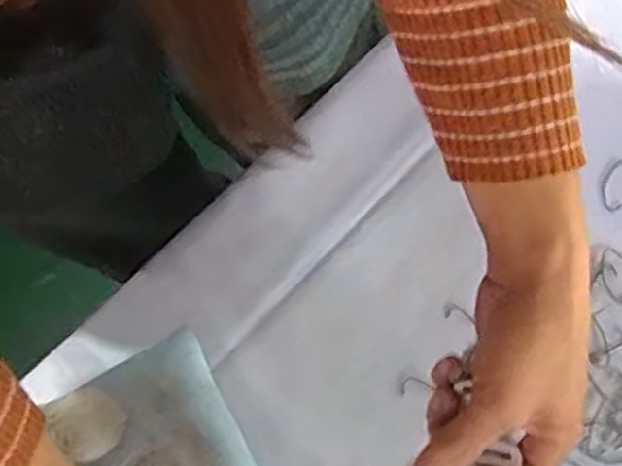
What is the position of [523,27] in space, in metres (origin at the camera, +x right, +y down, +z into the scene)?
(0.082, -0.079, 0.290)

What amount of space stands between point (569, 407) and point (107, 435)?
27.9cm

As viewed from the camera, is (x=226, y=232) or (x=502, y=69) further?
(x=226, y=232)

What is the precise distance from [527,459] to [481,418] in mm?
37

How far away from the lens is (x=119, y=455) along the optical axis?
1.487ft

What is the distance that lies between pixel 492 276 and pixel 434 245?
0.583 ft

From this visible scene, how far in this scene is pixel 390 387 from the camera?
48.1 centimetres

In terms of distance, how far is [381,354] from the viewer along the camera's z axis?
0.491m

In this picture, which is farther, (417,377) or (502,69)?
(417,377)

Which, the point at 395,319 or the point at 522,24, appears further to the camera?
the point at 395,319

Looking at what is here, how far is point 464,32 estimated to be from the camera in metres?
0.296

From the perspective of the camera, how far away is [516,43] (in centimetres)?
29.2

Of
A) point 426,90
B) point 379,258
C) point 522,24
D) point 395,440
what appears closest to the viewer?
point 522,24

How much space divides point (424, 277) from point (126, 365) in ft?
0.661

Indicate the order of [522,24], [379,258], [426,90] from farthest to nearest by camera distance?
[379,258]
[426,90]
[522,24]

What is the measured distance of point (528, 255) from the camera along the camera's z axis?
30.8 cm

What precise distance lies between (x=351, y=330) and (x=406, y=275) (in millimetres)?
53

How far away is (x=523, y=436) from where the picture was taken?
328mm

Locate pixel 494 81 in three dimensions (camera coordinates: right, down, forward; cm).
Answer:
(7.2, -6.0, 29.6)

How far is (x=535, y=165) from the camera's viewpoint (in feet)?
0.981

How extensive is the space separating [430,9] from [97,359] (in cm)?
33.2

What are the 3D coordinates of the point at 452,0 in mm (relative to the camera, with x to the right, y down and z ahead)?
(55, -89, 293)

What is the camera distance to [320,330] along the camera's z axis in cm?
50.5
